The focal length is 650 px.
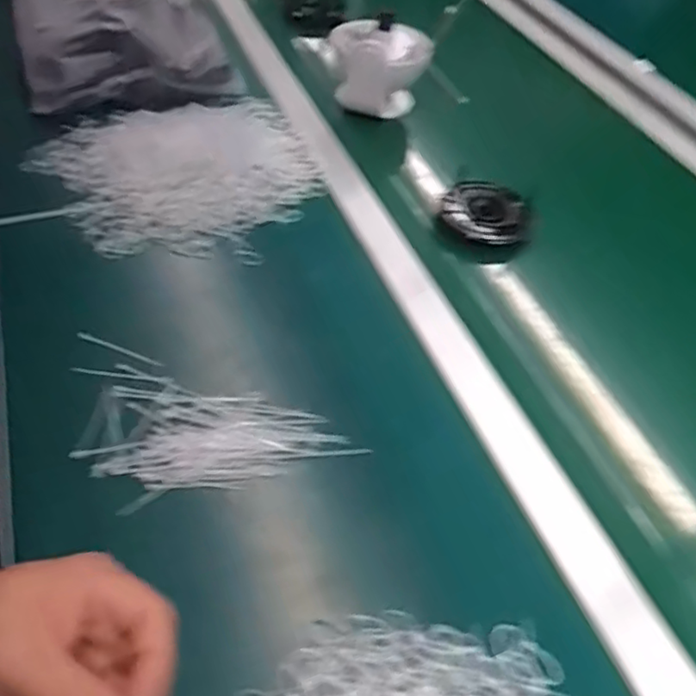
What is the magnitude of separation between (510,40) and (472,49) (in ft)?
0.144

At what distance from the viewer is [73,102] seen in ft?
2.476

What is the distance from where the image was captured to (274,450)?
1.585ft

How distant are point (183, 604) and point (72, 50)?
658mm

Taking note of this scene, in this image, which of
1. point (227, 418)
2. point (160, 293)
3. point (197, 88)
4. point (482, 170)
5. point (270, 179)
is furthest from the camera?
point (482, 170)

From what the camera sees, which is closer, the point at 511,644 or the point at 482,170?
the point at 511,644

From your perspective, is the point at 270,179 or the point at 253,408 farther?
the point at 270,179

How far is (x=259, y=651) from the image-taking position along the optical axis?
0.387m

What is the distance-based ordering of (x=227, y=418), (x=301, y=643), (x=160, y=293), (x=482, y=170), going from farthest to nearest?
1. (x=482, y=170)
2. (x=160, y=293)
3. (x=227, y=418)
4. (x=301, y=643)

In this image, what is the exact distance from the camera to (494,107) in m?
0.834

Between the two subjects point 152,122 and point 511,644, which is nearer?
point 511,644

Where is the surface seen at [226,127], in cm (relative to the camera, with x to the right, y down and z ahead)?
(-14.4, -26.2, 76.6)

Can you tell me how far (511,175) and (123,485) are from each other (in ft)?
2.170

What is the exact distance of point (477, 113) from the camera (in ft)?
2.754

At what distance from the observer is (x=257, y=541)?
438 mm

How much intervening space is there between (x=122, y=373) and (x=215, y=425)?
9.8cm

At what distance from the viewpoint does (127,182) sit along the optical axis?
0.670 metres

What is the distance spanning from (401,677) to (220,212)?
466mm

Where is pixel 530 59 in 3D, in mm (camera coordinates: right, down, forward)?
(217, -346, 795)

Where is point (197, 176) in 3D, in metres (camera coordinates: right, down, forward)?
(-0.161, -0.183, 0.688)

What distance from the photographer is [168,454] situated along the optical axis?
1.536 feet

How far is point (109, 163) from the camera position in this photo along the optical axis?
0.690 metres

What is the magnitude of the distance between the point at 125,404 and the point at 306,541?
0.582 feet
